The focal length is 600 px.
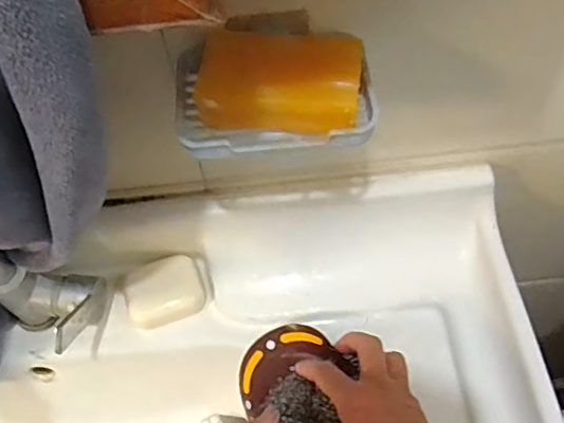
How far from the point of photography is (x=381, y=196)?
573 millimetres

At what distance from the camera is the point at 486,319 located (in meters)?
0.557

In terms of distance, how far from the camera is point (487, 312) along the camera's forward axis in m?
0.558

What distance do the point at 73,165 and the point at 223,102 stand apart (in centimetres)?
12.1

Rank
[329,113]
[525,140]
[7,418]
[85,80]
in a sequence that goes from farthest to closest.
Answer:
[7,418]
[525,140]
[329,113]
[85,80]

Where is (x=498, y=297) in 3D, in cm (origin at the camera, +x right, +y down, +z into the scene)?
(19.8, 7.9, 55.2)

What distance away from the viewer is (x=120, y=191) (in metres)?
0.560

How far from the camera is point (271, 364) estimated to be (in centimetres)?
57.0

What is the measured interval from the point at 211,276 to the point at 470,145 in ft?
0.907

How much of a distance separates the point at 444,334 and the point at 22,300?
0.390 m

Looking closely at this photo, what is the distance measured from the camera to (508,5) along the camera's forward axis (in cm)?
43.6

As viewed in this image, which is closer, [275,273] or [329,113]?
[329,113]

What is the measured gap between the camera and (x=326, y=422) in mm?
500

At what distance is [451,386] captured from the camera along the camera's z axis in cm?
53.7

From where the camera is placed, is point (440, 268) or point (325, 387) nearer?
point (325, 387)

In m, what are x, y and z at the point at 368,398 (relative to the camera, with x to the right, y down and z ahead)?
(0.066, 0.142, 0.459)

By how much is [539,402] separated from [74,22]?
456 mm

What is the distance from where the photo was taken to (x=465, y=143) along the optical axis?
0.548 m

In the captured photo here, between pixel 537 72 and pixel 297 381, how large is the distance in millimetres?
321

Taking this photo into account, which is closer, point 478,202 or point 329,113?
point 329,113

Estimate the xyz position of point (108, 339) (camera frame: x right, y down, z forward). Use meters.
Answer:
(-0.170, 0.126, 0.591)

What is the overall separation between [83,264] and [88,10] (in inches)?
15.10

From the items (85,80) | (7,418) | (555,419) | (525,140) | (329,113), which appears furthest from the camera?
(7,418)
